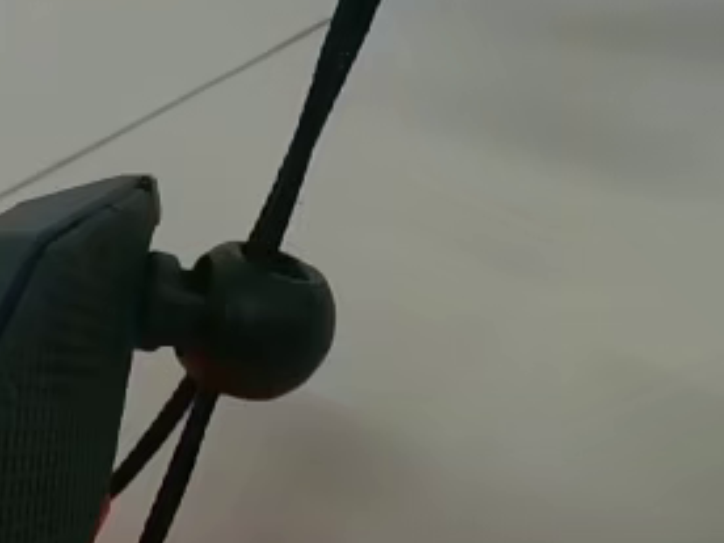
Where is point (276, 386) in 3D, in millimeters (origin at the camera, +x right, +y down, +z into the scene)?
(-9, 12, 115)

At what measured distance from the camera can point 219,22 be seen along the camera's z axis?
0.321 metres

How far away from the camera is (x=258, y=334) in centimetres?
10.9

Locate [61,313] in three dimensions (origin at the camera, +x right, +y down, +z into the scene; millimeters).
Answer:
(-22, 3, 76)

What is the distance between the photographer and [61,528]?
78 millimetres

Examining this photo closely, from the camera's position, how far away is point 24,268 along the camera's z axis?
0.073m

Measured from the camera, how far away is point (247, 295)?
0.109 meters

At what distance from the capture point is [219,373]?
111 millimetres

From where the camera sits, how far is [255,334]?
10.9 centimetres

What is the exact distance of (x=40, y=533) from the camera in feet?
0.243

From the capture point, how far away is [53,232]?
79 millimetres
